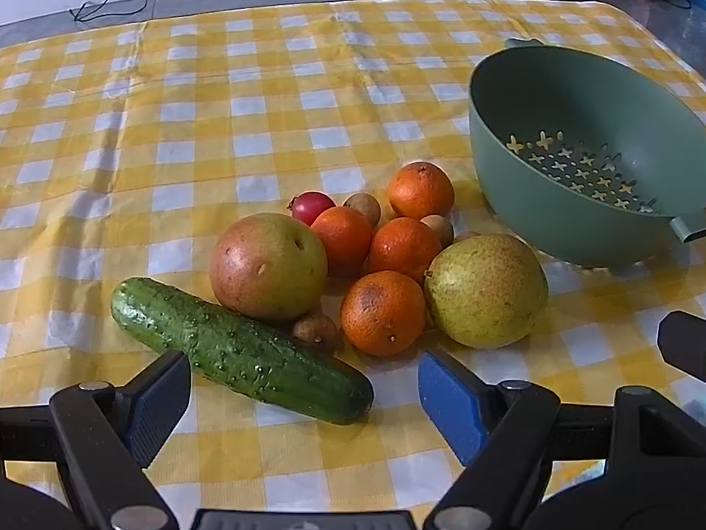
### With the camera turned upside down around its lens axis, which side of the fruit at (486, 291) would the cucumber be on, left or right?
right

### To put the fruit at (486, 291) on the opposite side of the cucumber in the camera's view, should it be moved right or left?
left

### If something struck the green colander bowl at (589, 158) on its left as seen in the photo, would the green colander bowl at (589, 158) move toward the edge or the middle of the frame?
the edge

